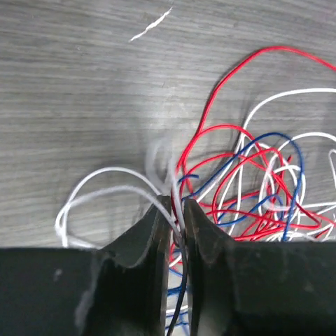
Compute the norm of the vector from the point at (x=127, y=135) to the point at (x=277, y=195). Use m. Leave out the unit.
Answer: 0.120
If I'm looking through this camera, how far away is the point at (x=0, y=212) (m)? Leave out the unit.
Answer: 0.137
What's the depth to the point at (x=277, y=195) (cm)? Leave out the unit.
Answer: 19.9
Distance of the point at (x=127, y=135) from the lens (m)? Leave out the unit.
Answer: 0.146
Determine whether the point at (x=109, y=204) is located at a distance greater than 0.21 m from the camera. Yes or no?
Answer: No.
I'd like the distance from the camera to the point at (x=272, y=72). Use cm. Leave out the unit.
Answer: 16.4
